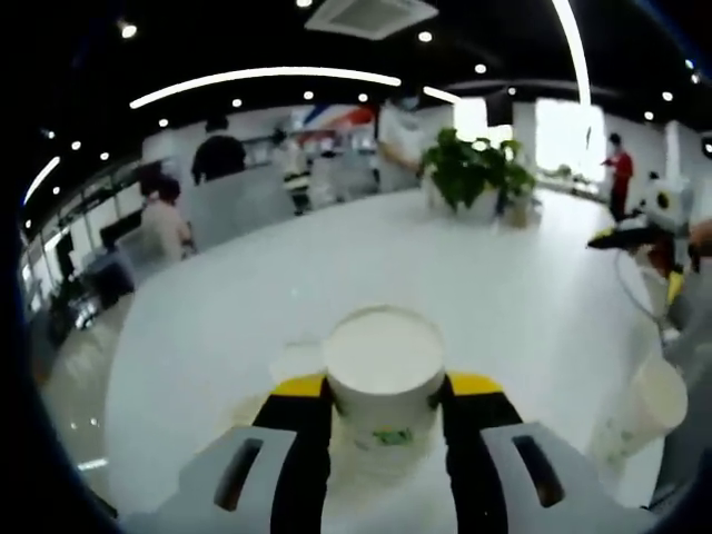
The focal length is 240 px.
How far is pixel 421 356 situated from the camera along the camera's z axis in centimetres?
9.0

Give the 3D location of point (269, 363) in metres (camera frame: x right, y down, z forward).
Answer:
(-0.140, 0.114, 0.263)

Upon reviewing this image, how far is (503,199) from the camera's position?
69.3cm

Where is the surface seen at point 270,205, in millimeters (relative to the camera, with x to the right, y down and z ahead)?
(-464, -291, 905)

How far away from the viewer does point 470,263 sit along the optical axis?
458 mm

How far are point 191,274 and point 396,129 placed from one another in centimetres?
130.0

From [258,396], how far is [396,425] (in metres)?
0.21

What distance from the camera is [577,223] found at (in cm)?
69.7

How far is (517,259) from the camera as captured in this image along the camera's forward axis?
45.6 centimetres

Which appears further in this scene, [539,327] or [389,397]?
[539,327]

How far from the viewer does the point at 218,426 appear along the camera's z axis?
0.17m

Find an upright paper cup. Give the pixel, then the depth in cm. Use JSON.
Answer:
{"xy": [384, 373], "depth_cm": 8.4}

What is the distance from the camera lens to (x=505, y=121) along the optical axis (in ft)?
4.77

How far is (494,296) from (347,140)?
4.31 m

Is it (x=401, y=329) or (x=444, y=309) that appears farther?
(x=444, y=309)

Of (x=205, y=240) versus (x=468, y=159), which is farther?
(x=205, y=240)

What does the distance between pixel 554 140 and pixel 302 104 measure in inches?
207.86

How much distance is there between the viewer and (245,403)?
206 mm
